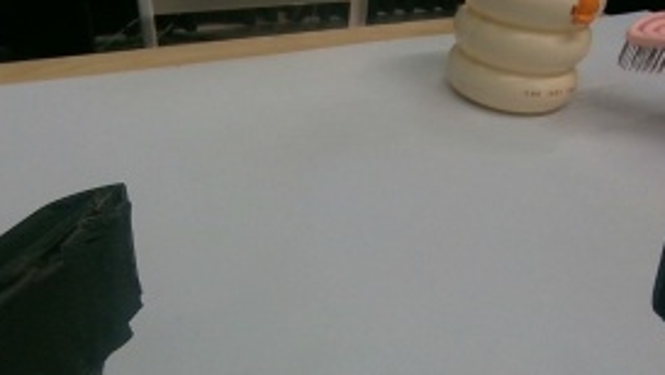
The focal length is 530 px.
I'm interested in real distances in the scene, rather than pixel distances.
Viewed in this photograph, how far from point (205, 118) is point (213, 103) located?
2.1cm

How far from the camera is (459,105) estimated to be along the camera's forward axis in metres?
0.407

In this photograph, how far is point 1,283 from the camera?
6.1cm

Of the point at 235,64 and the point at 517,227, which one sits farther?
the point at 235,64

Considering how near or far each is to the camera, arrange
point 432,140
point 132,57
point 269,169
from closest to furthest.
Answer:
point 269,169 → point 432,140 → point 132,57

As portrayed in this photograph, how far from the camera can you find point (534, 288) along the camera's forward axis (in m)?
0.249

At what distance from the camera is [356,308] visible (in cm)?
23.2

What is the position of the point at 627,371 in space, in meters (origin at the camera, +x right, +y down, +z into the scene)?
(0.121, 0.075, 0.213)

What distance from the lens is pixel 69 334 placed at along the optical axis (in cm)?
7.1

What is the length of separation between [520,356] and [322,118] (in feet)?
0.710

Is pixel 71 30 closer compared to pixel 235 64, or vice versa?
pixel 235 64

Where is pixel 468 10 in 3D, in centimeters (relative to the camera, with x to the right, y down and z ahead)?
(10.1, -13.1, 38.8)

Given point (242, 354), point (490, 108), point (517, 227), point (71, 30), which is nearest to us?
point (242, 354)

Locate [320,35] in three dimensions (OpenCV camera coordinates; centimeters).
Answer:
(-1.3, -16.5, 57.4)

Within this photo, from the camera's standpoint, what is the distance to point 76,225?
2.97 inches

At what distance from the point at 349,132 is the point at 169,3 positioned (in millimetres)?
1527

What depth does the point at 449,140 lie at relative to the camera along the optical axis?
36.3 centimetres

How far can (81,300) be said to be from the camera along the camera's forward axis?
0.073 m

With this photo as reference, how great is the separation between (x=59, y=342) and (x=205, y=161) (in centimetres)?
25.7

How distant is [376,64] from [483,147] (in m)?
0.148

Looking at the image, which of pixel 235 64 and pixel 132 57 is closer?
pixel 235 64

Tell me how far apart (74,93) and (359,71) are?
0.721ft

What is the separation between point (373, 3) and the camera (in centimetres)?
247.7
